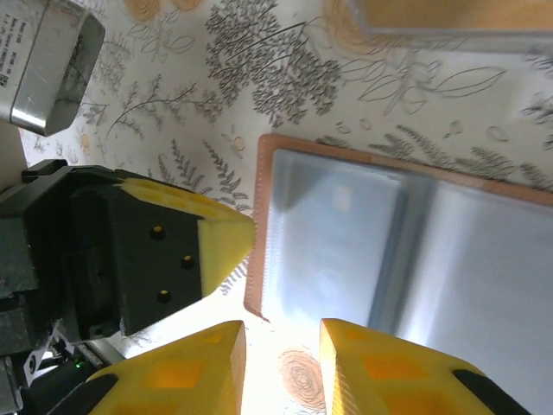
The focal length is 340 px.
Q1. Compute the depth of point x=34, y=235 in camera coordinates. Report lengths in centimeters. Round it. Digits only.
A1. 10

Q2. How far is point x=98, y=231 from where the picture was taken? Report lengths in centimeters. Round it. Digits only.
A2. 13

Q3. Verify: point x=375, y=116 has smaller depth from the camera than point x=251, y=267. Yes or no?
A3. yes

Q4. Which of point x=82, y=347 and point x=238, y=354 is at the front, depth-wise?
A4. point x=238, y=354

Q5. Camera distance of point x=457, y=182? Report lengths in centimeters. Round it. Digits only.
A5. 13

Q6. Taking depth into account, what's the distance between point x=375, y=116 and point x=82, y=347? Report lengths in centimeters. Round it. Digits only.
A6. 41

